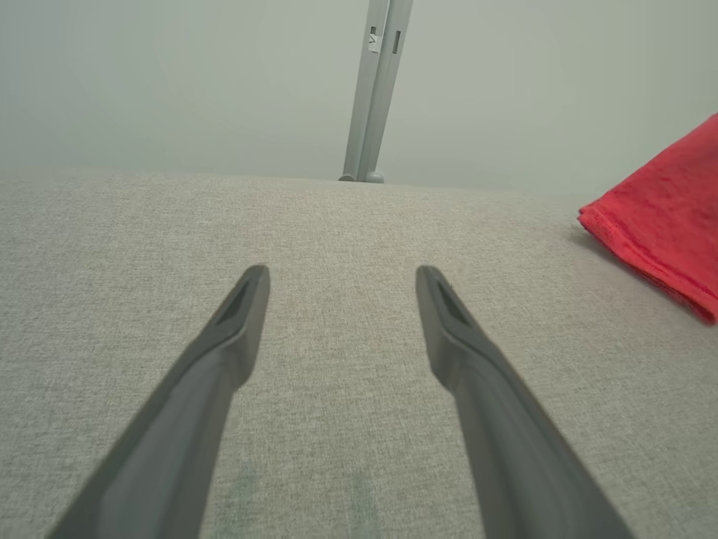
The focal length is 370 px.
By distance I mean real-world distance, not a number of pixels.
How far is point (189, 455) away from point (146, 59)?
0.66m

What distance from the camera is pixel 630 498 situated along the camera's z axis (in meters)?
0.17

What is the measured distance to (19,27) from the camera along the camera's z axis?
0.45 m

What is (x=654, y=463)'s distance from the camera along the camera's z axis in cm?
19.2

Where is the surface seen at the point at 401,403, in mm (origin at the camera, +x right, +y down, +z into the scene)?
(21, 67, 187)

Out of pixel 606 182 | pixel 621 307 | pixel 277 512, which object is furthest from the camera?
pixel 606 182

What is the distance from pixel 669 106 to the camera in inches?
33.10

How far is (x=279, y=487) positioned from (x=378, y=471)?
43 millimetres

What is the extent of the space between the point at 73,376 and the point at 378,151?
664 millimetres

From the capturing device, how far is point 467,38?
2.107 feet

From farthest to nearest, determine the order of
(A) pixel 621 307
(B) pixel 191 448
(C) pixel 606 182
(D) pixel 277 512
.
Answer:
(C) pixel 606 182 → (A) pixel 621 307 → (D) pixel 277 512 → (B) pixel 191 448

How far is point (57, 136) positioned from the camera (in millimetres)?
553

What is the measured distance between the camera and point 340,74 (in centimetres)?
62.1

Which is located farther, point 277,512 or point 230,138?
point 230,138

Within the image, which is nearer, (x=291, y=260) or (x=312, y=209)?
(x=291, y=260)

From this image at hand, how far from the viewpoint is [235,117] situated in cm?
61.5

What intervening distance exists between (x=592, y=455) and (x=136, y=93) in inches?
27.89

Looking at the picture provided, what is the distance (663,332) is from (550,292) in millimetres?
84

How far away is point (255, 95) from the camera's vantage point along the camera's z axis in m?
0.60

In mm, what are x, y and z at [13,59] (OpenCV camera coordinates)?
(-515, -314, 473)

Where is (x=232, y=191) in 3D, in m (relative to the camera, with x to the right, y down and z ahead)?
(-0.121, -0.075, 0.337)

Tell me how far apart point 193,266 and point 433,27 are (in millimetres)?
614

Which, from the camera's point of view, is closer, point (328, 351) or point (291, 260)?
point (328, 351)
